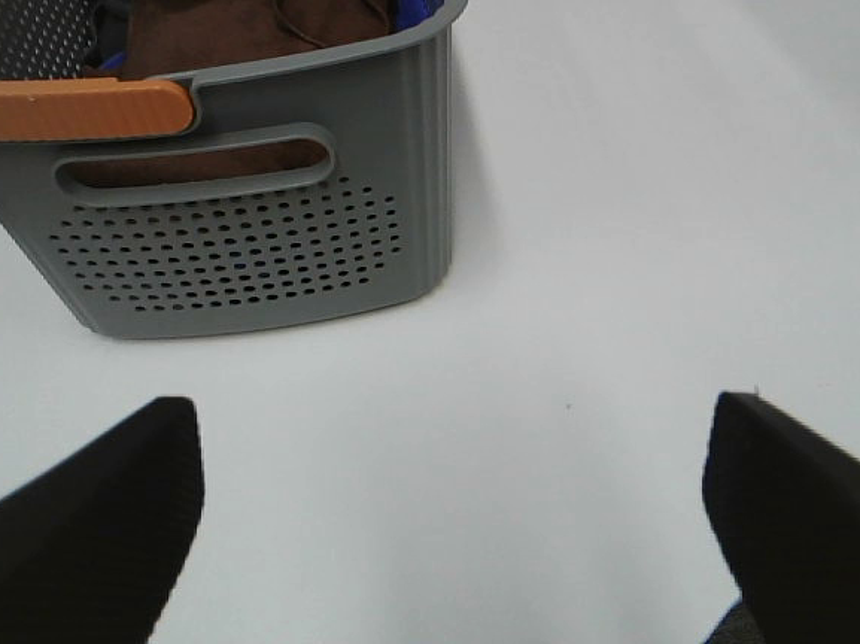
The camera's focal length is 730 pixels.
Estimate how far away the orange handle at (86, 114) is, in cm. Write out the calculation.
True size ~ 2.4 cm
Edges: (85, 78), (87, 139)
Apparent size = sqrt((87 - 85)**2 + (139 - 78)**2) = 61 px
Depth = focal length * true size / apparent size = 730 * 2.4 / 61 = 28.7 cm
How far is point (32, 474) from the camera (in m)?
0.39
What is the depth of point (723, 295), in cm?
44.7
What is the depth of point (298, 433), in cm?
39.6
